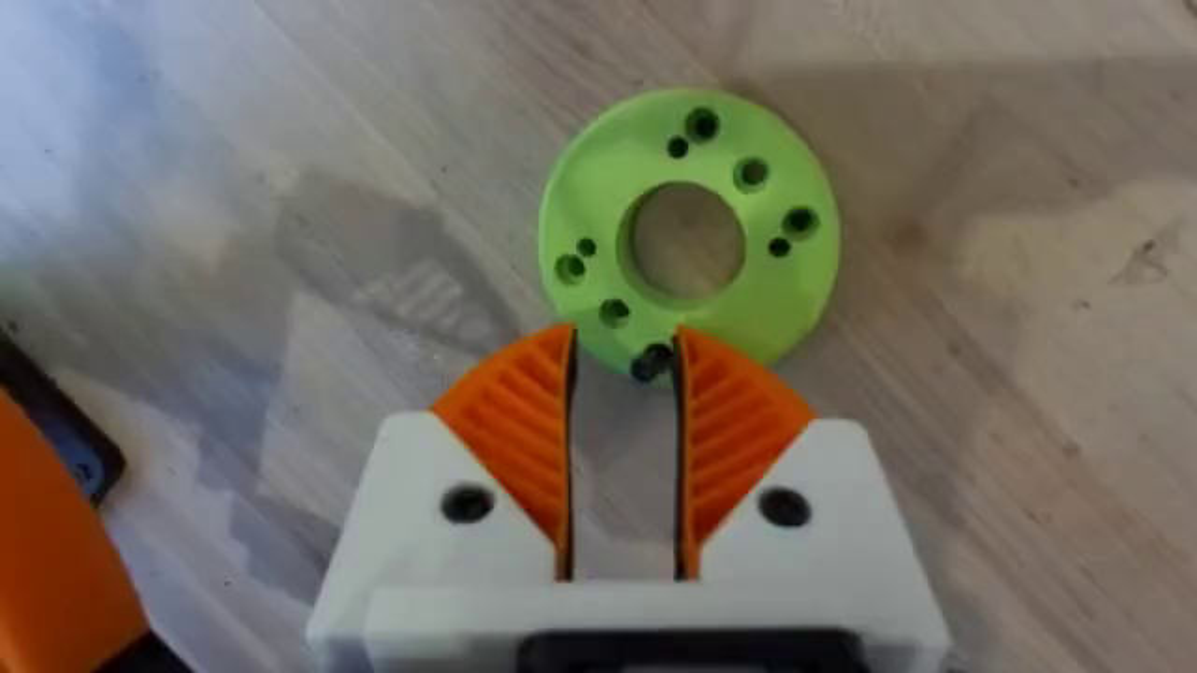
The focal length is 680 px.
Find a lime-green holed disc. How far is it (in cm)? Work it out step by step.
Position in the image: (696, 137)
Edge pixels: (539, 241), (837, 217)
Size in pixels = sqrt((837 - 539)**2 + (241 - 217)**2) = 299 px
Real size ~ 8.8 cm
Distance from the camera = focal length * real size / size in pixels = 680 * 8.8 / 299 = 20.0 cm
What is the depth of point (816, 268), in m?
0.194
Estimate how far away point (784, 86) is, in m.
0.203
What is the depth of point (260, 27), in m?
0.239
